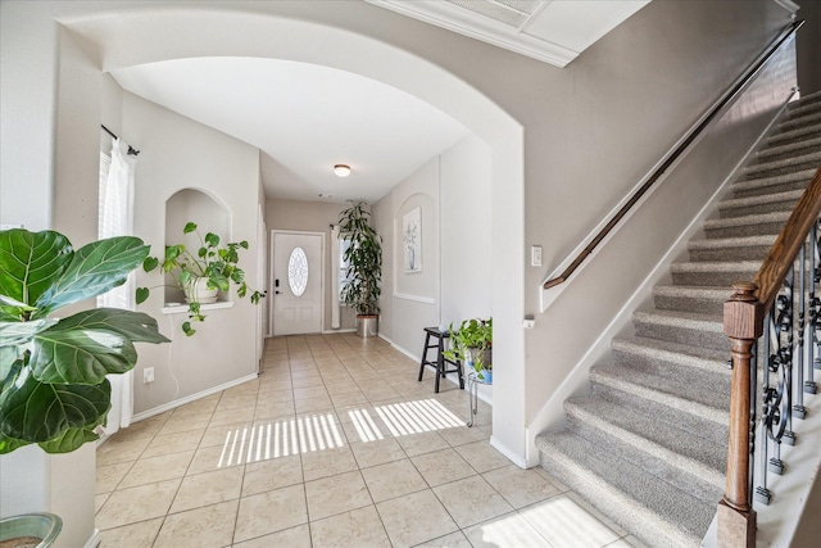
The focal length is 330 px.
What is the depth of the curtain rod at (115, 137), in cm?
264.3
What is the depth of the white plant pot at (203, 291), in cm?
325.2
